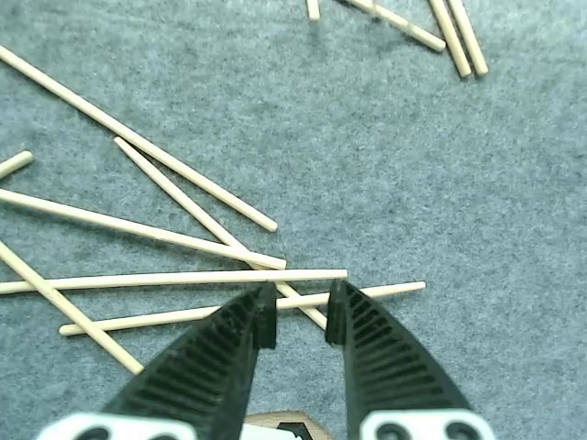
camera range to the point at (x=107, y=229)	21.7 cm
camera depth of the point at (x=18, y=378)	21.4 cm
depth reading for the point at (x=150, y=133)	22.0 cm
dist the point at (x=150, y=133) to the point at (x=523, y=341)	23.8 cm
